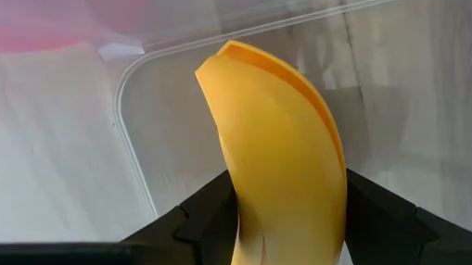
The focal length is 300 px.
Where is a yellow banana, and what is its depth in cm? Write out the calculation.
Location: (280, 144)
Endpoints: (230, 173), (343, 158)
Size in pixels = sqrt((343 - 230)^2 + (173 - 158)^2) = 114 px
Real size: about 3.2 cm
Distance from the camera = focal length * real size / size in pixels = 300 * 3.2 / 114 = 8.4 cm
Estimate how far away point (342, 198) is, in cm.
8.6
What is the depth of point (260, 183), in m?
0.08
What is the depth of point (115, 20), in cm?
9.5
